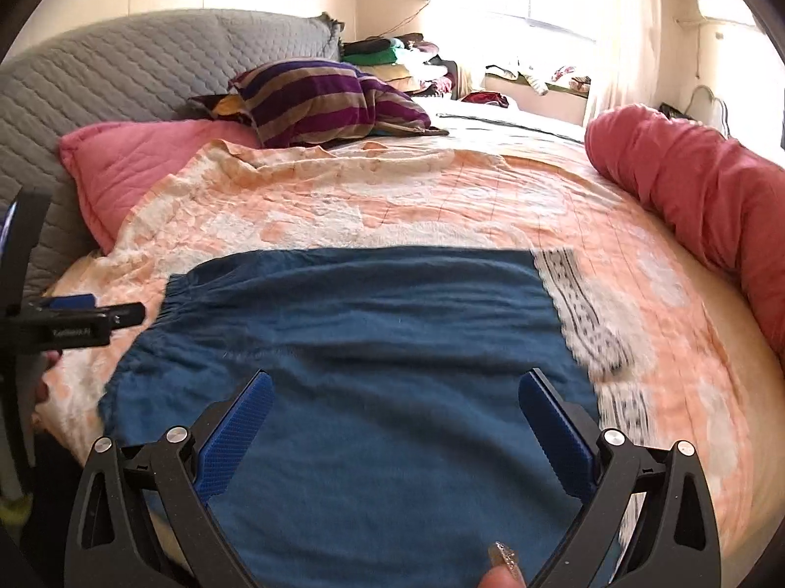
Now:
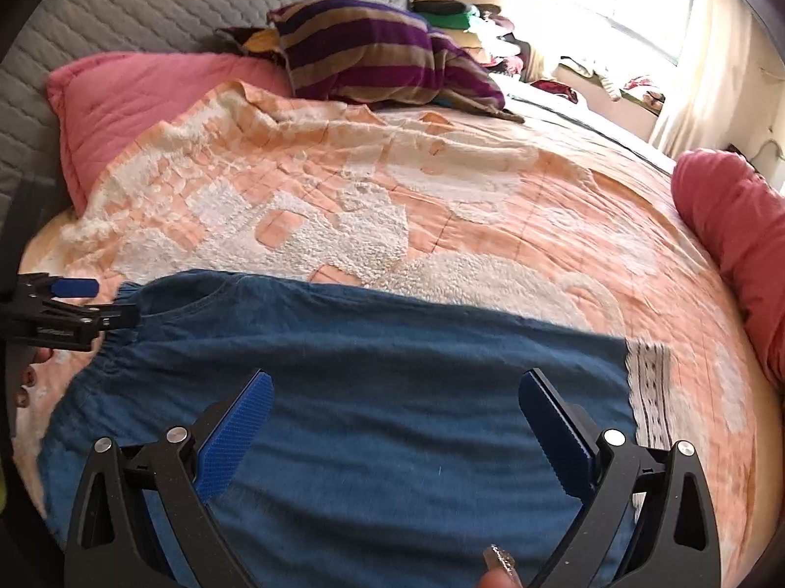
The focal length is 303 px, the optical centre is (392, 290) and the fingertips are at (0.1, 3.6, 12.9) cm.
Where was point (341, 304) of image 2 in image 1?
[326, 257]
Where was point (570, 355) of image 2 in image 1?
[480, 261]
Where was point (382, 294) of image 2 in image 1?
[349, 248]
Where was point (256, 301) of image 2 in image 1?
[273, 261]
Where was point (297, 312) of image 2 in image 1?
[300, 266]
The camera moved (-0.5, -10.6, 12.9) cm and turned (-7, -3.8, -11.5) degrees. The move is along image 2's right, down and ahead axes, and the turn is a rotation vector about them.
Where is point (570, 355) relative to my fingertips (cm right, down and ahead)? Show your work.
Match in image 1: (480, 261)
Lens distortion: too large to triangulate
Estimated depth ≈ 20.9 cm
Right of the camera ≈ 14.3 cm
Down from the camera ≈ 5.2 cm
Offset = (right, down, depth) − fingertips = (14.3, 5.2, 20.9) − (0.1, 3.6, 12.9) = (14.2, 1.6, 8.0) cm
Is that point where the fingertips would close? no
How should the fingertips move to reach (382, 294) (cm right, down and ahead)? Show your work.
Match in image 1: (349, 248)
Lens distortion: small
With the camera's turn undone = (349, 248) rotated by (7, 3.8, 11.5) degrees = (382, 204)
Shift in y = 204 − 294 = -90 px
Pixels from centre = 204 − 290 = -86 px
Depth = (focal length × move down − pixels from centre × move ahead) / shift = (303 × (-10.6) − (-86) × 12.9) / (-90) = (-3211.8 − (-1109.4)) / (-90) = -2102.4 / (-90) = 23.4 cm
Right of the camera = (x − centre x) × depth / focal length = (382 − 392) × 23.4 / 303 = -0.8 cm
Down from the camera = (y − centre y) × depth / focal length = (294 − 290) × 23.4 / 303 = 0.3 cm
Offset = (right, down, depth) − fingertips = (-0.8, 0.3, 23.4) − (0.1, 3.6, 12.9) = (-0.9, -3.3, 10.5) cm
Is that point where the fingertips would close? no
